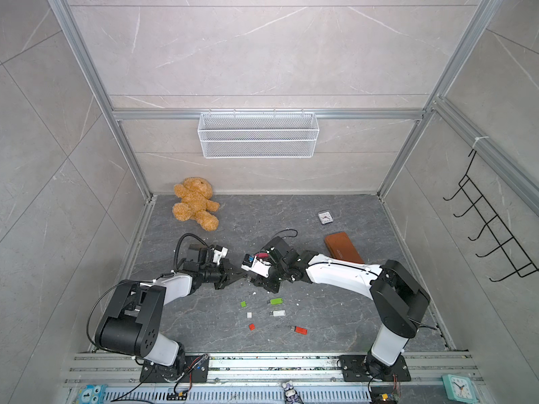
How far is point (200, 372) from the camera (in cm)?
73.8
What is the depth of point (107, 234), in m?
0.875
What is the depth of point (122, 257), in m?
1.052
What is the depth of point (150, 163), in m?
1.131
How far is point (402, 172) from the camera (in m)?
1.121
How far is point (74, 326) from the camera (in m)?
0.774
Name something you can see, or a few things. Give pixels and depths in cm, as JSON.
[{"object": "white wire mesh basket", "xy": [216, 139], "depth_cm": 95.4}, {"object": "black wire hook rack", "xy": [522, 266], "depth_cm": 59.2}, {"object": "red usb drive", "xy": [301, 330], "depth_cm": 82.1}, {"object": "small square pink-white packet", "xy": [325, 217], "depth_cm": 111.2}, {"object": "small purple toy figure", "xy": [291, 396], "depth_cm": 68.3}, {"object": "teal alarm clock", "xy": [459, 389], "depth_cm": 70.2}]
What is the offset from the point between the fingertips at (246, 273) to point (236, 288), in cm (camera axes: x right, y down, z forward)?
-3.6, 6.7, 5.2
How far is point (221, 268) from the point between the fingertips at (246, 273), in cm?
10.3
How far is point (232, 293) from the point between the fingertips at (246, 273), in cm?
10.4
